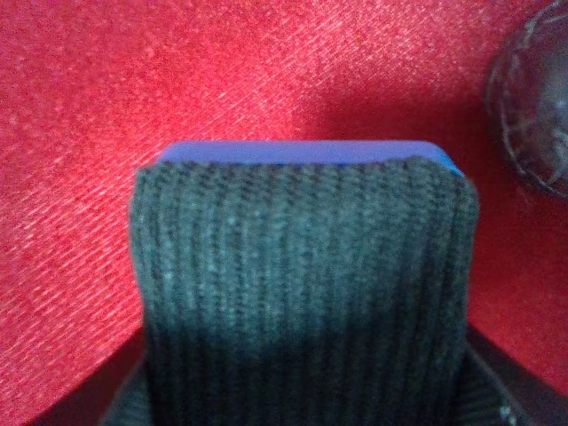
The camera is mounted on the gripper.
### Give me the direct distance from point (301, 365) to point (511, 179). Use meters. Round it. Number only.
0.13

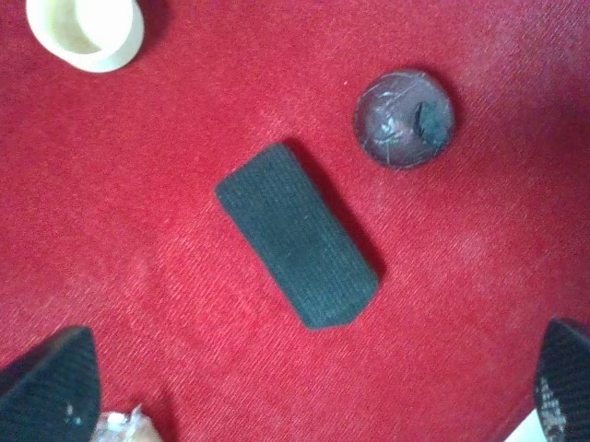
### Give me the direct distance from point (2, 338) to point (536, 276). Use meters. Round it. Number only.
0.35

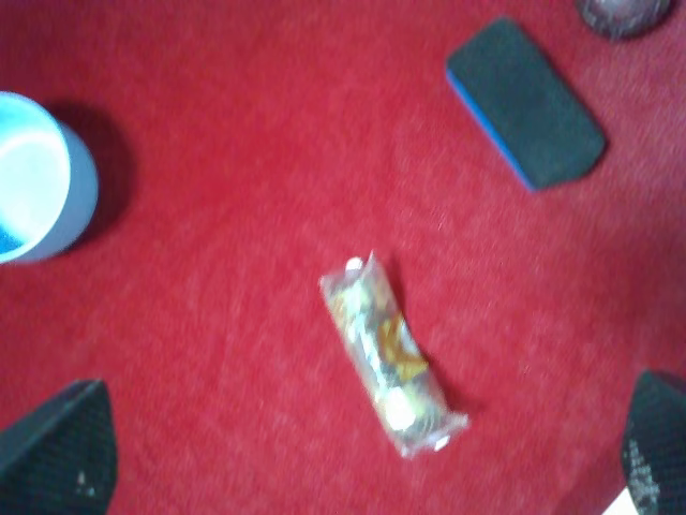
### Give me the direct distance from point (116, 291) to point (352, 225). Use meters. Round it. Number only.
0.18

